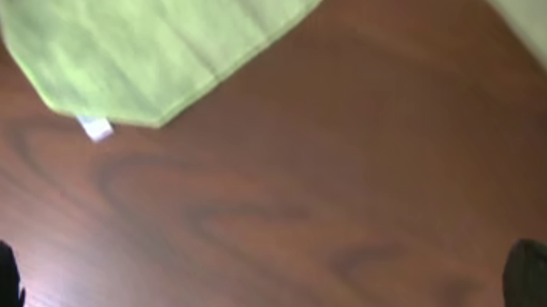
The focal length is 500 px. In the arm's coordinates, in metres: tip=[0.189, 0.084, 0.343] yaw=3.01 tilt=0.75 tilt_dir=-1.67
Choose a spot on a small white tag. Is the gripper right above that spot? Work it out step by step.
Small white tag: at (98, 128)
Where the gripper would land: (268, 265)
Offset right in the picture ≈ -0.164 m
Offset up in the picture ≈ 0.125 m
Picture right, in the arm's axes = (cos(yaw), sin(yaw)) = (cos(3.01), sin(3.01)) = (-0.991, 0.131)
Picture up, in the arm's axes = (-sin(yaw), cos(yaw)) = (-0.131, -0.991)
Move = offset right · picture right + offset up · picture up = -0.164 · (-0.991, 0.131) + 0.125 · (-0.131, -0.991) = (0.146, -0.145) m
Target = tip + move = (0.189, 0.084) + (0.146, -0.145) = (0.335, -0.061) m
Length of the move = √(0.146² + (-0.145)²) = 0.206 m
Lined up (within 0.02 m)? 0.206 ≥ 0.02, so no
